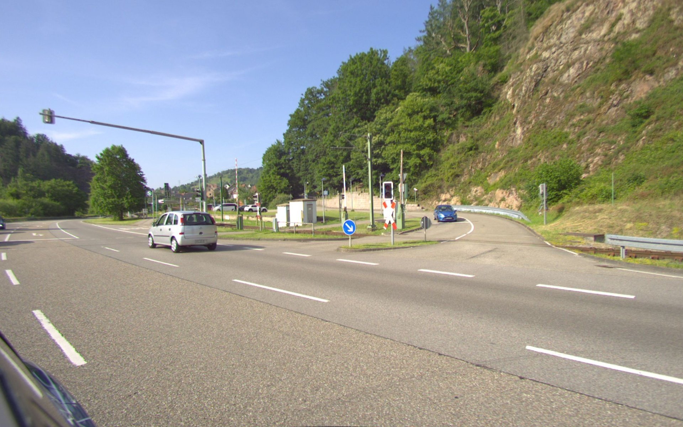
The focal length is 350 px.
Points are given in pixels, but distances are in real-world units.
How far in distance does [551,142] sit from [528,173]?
3.99m

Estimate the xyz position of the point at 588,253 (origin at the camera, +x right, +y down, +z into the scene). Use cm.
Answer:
(855, 135, 1201)

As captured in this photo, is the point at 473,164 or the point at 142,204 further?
the point at 142,204

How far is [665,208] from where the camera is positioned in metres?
18.0

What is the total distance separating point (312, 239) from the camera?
19969mm

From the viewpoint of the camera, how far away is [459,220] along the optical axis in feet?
106

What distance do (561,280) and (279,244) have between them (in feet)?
36.7

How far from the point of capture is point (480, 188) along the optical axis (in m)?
45.4

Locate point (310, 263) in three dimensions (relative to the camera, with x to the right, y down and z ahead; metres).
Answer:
(-0.74, 1.40, 10.07)

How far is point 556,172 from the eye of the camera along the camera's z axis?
86.3ft

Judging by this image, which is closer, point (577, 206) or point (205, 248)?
point (205, 248)

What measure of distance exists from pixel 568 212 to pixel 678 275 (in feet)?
52.7

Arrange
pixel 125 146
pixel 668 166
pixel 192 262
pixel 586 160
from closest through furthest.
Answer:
pixel 192 262
pixel 668 166
pixel 586 160
pixel 125 146

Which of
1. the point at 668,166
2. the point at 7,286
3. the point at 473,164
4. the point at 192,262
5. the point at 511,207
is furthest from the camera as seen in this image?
the point at 473,164

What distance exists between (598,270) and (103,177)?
275 feet

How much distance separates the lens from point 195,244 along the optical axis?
1324 cm

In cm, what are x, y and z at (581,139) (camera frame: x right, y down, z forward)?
(2270, -657, 3287)

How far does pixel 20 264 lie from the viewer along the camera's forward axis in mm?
9760

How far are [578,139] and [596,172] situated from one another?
6285mm

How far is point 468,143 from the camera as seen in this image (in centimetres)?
5020

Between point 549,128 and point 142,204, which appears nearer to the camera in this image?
point 549,128

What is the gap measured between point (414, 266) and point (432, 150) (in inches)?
1776

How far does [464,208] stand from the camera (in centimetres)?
4224
